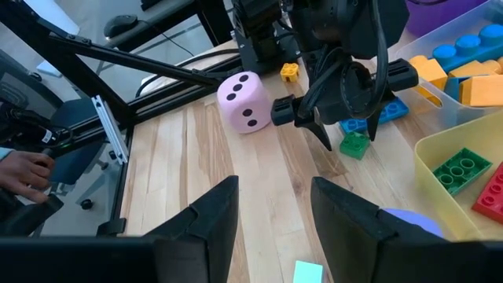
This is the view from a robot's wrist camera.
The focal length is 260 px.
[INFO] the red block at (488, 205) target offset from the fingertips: right by 24.2 cm; down by 10.3 cm; forward by 13.6 cm
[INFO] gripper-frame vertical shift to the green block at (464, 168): down by 7.7 cm
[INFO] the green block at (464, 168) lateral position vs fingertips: right by 23.7 cm
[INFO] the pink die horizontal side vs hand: left
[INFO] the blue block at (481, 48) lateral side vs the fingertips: right
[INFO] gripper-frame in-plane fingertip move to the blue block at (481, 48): right by 30.5 cm; up by 5.5 cm
